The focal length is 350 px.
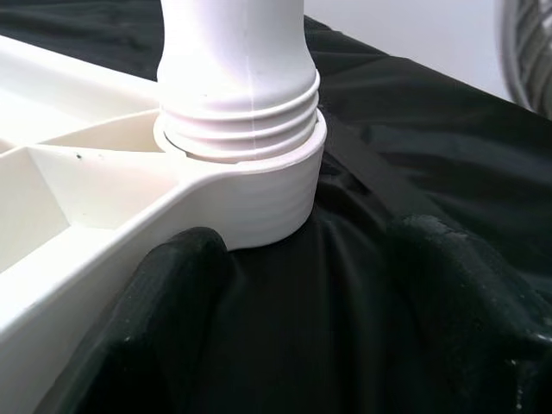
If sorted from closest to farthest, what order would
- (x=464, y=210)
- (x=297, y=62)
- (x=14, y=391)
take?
(x=14, y=391), (x=297, y=62), (x=464, y=210)

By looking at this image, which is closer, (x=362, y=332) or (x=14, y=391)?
(x=14, y=391)

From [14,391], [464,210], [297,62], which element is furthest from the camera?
[464,210]

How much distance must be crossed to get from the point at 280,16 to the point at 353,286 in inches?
2.81

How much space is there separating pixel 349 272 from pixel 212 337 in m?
0.043

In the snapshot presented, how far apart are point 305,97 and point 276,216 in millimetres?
34

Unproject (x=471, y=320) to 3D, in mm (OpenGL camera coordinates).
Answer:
(34, -21, -61)

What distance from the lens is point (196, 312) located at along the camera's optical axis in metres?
0.073

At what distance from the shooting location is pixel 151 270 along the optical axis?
0.215 feet

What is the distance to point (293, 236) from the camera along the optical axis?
115mm

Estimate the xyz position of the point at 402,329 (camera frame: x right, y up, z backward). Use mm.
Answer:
(32, -32, -88)

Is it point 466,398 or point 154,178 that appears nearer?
point 466,398

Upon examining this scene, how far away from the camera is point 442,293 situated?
7.0cm

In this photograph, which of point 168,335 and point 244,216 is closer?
point 168,335

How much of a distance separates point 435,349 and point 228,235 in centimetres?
6.0

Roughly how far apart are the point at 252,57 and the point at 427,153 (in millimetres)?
111

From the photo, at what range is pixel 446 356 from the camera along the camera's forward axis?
6.9cm

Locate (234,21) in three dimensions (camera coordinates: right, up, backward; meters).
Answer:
(-0.009, 0.040, -0.076)

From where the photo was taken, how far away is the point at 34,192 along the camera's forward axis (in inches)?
4.38

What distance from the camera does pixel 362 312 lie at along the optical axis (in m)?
0.092

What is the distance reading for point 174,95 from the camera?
0.088 meters

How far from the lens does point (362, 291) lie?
0.096 metres

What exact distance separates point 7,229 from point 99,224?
2.6cm
